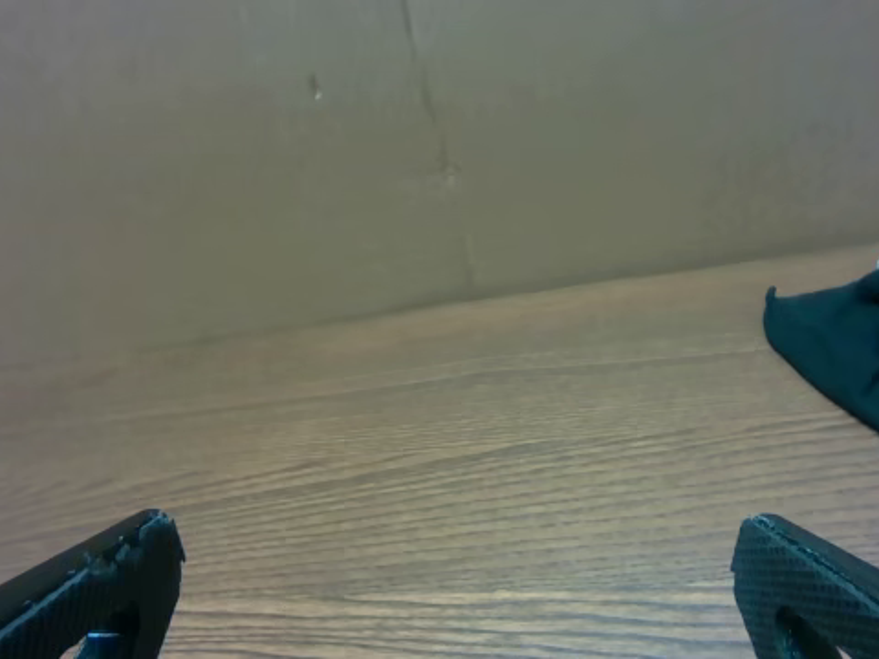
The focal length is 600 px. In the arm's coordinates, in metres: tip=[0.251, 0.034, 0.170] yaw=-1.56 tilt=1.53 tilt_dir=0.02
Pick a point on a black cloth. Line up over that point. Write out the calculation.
Black cloth: pixel (861, 335)
Going straight down, the gripper lands: below the image
Error right in the image: about 0.250 m
Error up in the image: about 0.298 m
Image right, in the arm's axes = (cos(yaw), sin(yaw)) = (cos(-1.56), sin(-1.56)) = (0.011, -1.000)
Image up, in the arm's axes = (-sin(yaw), cos(yaw)) = (1.000, 0.011)
Move = error right * image right + error up * image up = 0.250 * (0.011, -1.000) + 0.298 * (1.000, 0.011) = (0.301, -0.247) m
Target = tip + move = (0.251, 0.034) + (0.301, -0.247) = (0.552, -0.213) m
Distance to move = sqrt(0.301^2 + (-0.247)^2) = 0.389 m
Lined up already (within 0.02 m)? 0.389 >= 0.02, so no
